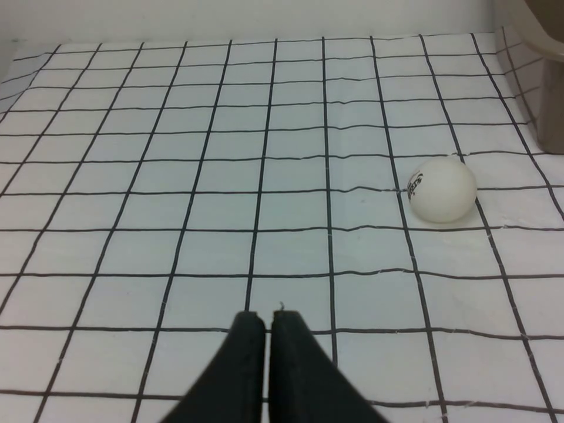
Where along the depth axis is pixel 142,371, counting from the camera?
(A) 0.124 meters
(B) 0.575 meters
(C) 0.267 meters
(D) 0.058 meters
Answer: (C) 0.267 meters
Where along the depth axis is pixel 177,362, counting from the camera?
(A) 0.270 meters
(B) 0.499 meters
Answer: (A) 0.270 meters
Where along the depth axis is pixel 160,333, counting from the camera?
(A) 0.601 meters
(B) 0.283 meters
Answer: (B) 0.283 meters
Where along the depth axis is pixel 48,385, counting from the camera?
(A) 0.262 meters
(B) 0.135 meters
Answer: (A) 0.262 meters
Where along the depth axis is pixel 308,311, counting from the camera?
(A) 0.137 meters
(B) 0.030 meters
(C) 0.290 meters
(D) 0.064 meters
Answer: (C) 0.290 meters
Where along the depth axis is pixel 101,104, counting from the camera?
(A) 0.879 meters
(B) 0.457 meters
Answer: (B) 0.457 meters
